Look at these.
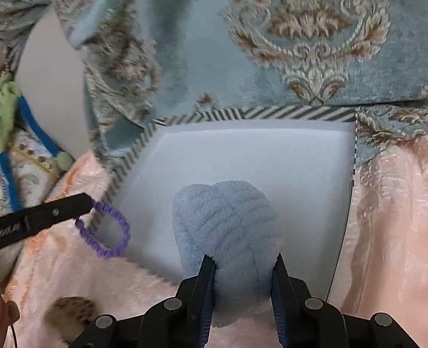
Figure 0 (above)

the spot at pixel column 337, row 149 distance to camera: 23.0 centimeters
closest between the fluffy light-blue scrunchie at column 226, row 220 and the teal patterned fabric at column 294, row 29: The fluffy light-blue scrunchie
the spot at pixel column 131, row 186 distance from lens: 36.6 centimeters
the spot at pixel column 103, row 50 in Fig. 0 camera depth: 34.1 centimeters
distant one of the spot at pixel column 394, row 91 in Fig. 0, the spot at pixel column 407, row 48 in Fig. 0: The spot at pixel column 394, row 91 in Fig. 0
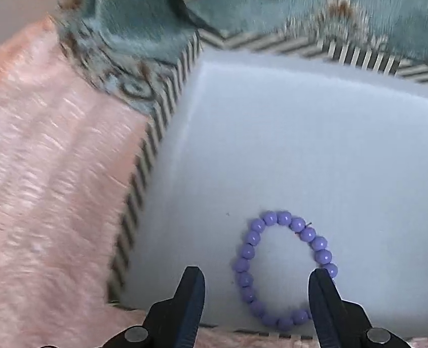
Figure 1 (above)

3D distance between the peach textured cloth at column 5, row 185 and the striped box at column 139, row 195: 14.4 centimeters
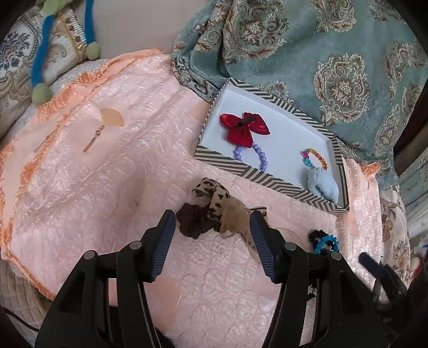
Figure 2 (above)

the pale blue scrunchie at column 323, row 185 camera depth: 25.0 centimeters
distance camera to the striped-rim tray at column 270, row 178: 23.4 centimeters
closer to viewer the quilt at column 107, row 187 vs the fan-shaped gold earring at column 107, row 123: The quilt
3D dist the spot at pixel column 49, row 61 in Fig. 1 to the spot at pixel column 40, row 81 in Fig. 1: 2.6 centimeters
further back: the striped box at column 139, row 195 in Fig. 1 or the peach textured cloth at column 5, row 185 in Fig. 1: The peach textured cloth
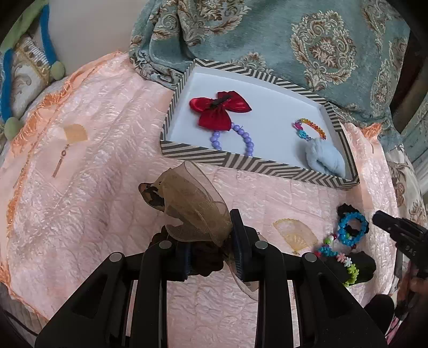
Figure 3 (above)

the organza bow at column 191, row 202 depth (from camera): 8.5 centimeters
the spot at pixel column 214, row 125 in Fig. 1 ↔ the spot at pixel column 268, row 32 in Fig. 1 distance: 12.2 centimeters
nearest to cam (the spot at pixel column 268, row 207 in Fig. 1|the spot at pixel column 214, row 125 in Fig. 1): The spot at pixel column 268, row 207 in Fig. 1
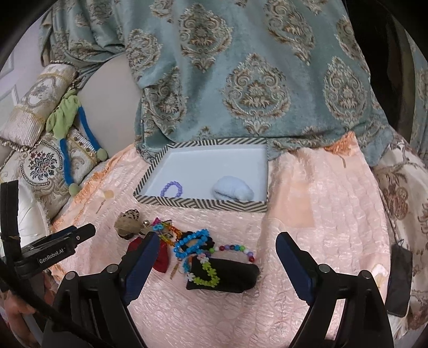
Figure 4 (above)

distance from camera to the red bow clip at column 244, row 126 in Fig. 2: 28.2 centimeters
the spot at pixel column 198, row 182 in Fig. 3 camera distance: 9.0 centimeters
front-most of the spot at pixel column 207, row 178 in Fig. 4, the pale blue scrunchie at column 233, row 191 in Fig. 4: The pale blue scrunchie at column 233, row 191 in Fig. 4
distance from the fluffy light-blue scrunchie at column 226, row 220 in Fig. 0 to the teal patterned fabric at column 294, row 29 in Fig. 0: 25.5 centimeters
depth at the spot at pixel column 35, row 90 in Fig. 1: 29.0 centimeters
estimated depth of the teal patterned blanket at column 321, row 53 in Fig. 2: 27.0 centimeters
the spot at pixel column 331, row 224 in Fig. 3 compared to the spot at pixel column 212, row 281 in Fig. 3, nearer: The spot at pixel column 212, row 281 in Fig. 3
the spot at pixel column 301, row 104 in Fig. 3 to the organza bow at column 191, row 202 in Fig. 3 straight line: 36.4 centimeters
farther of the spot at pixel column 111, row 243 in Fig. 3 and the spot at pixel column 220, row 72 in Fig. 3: The spot at pixel column 220, row 72 in Fig. 3
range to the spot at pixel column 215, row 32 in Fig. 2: 27.6 centimeters
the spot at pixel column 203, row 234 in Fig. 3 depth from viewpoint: 8.3 centimeters
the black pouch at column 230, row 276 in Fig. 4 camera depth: 20.0 centimeters
